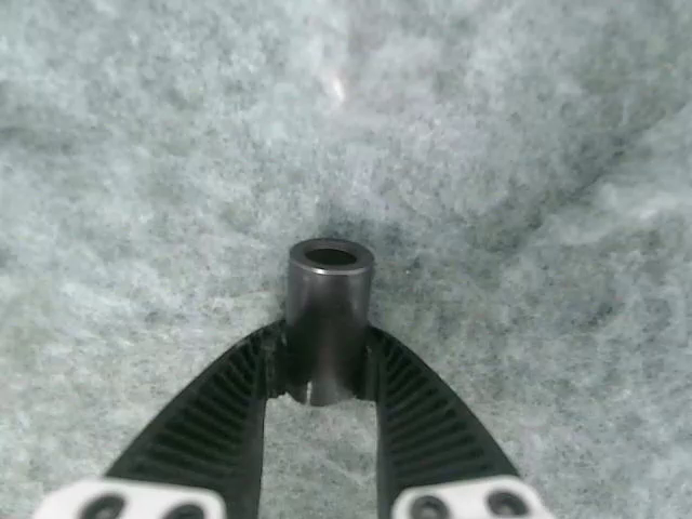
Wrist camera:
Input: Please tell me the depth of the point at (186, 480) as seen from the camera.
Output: 3.1 inches
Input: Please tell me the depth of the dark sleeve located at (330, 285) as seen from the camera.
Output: 3.9 inches
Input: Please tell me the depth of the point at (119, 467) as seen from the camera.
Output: 3.1 inches
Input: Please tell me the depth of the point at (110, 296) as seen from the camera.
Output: 4.7 inches
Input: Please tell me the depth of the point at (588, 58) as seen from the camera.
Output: 4.3 inches
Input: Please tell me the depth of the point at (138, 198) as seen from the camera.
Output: 4.4 inches
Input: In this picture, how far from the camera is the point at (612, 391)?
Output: 5.2 inches
